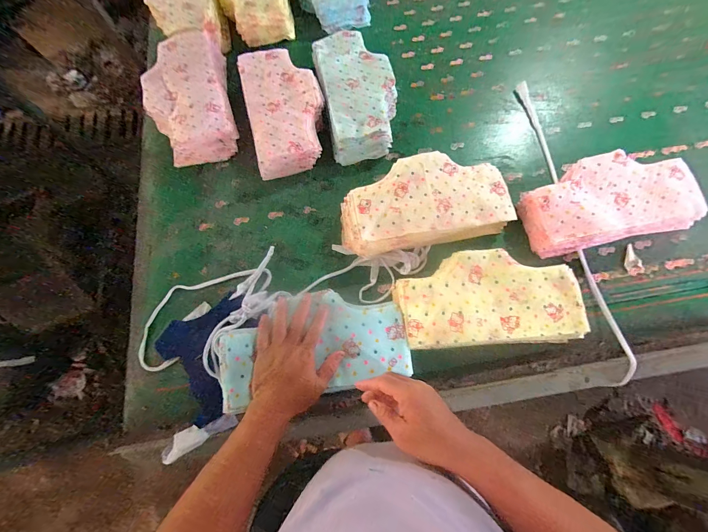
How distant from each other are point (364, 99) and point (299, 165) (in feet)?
0.687

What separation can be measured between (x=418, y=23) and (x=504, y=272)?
770mm

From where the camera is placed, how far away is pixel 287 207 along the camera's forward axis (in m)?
0.689

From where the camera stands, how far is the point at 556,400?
4.450 ft

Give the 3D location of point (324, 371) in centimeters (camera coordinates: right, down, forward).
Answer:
(-4.8, 17.5, 51.0)

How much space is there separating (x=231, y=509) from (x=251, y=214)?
521 millimetres

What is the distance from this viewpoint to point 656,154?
0.704 meters

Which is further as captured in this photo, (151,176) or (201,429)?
(151,176)

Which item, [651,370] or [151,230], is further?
[151,230]

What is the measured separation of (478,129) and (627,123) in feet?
1.143

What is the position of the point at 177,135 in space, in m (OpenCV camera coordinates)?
(-0.395, -0.292, 0.688)

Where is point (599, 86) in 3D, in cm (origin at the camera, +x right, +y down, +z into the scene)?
(62.1, -45.2, 77.8)

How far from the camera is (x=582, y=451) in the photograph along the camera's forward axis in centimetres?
137.1

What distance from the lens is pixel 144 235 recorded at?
699 millimetres

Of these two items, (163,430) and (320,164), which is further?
(320,164)

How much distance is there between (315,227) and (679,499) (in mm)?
1678

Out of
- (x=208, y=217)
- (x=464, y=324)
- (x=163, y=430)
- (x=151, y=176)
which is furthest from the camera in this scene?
(x=151, y=176)

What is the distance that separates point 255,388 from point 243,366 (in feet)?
0.142

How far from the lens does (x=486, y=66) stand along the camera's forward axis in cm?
80.8

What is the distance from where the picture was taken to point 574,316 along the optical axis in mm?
527

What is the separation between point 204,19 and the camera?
2.626ft

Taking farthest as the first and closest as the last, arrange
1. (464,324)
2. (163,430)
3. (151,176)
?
(151,176) > (163,430) > (464,324)

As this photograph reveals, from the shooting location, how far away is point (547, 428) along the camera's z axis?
135.1cm
